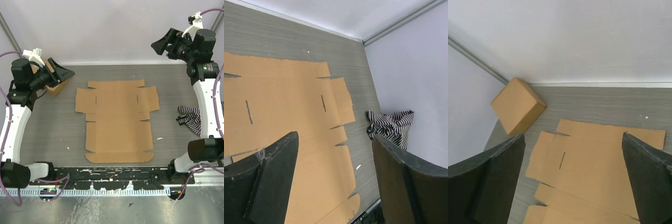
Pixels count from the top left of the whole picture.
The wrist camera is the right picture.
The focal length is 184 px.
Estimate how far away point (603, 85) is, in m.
0.691
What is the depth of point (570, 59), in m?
0.651
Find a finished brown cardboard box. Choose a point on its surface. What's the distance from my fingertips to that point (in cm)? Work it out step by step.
Where the fingertips would meet: at (571, 136), depth ≈ 14.9 cm
Finished brown cardboard box: at (517, 105), depth ≈ 79.4 cm
Forward = object depth − fingertip depth = 79.4 − 14.9 = 64.5 cm
Right of the fingertips ≈ -24.5 cm
Down from the fingertips ≈ -5.4 cm
Straight-line distance = √(forward² + right² + down²) = √(64.5² + (-24.5)² + (-5.4)²) = 69.2 cm
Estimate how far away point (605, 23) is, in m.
0.455
